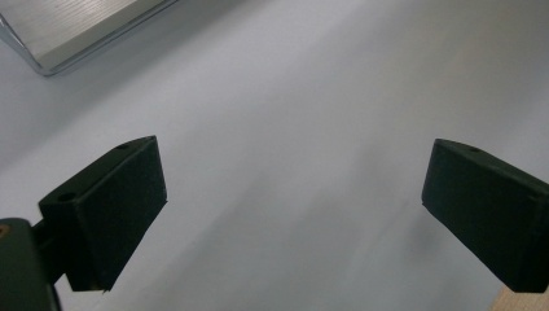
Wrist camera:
Find the distance between the surface at x=130, y=271 and the metal-edged board @ x=66, y=29. Reply in plain English.
Close to 160 millimetres.

Along the viewing direction, how far away is the surface at x=224, y=127? Reply in plain English.
Looks like 152 millimetres.

Does the metal-edged board @ x=66, y=29 fall at a range of less than 90 millimetres from the camera? True or false?
False.

how far is it the surface at x=223, y=87 to the surface at x=279, y=66
Reply in plain English.
My estimate is 36 millimetres.

Along the viewing direction, how far away is the surface at x=279, y=66? Reply in plain English.
The depth is 170 millimetres.

In terms of depth, which comes first from the camera: the surface at x=223, y=87 or the surface at x=130, y=271? Reply in plain English.
The surface at x=130, y=271 is nearer the lens.

